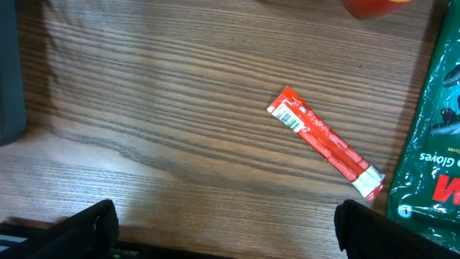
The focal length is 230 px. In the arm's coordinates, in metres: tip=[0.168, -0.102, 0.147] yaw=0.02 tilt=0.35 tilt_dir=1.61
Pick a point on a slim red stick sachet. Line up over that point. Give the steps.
Slim red stick sachet: pixel (290, 108)
Going straight down, the gripper lands at: (230, 146)
Error right in the picture ≈ 0.062 m
Error up in the picture ≈ 0.041 m
Picture right, in the arm's axes = (cos(yaw), sin(yaw)) = (cos(0.02), sin(0.02)) = (1.000, 0.020)
Picture up, in the arm's axes = (-sin(yaw), cos(yaw)) = (-0.020, 1.000)
Move = error right · picture right + error up · picture up = 0.062 · (1.000, 0.020) + 0.041 · (-0.020, 1.000) = (0.061, 0.042) m
New position = tip + move = (0.168, -0.102) + (0.061, 0.042) = (0.229, -0.060) m
Length of the move = √(0.061² + 0.042²) = 0.074 m
Already lined up (within 0.02 m)? 0.074 ≥ 0.02, so no
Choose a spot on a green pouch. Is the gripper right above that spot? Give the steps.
Green pouch: pixel (424, 198)
Going straight down, the gripper lands at: (230, 146)
Error right in the picture ≈ 0.208 m
Error up in the picture ≈ -0.053 m
Picture right, in the arm's axes = (cos(yaw), sin(yaw)) = (cos(0.02), sin(0.02)) = (1.000, 0.020)
Picture up, in the arm's axes = (-sin(yaw), cos(yaw)) = (-0.020, 1.000)
Move = error right · picture right + error up · picture up = 0.208 · (1.000, 0.020) + (-0.053) · (-0.020, 1.000) = (0.209, -0.049) m
New position = tip + move = (0.168, -0.102) + (0.209, -0.049) = (0.377, -0.151) m
Length of the move = √(0.209² + (-0.049)²) = 0.215 m
Lined up (within 0.02 m)? 0.215 ≥ 0.02, so no
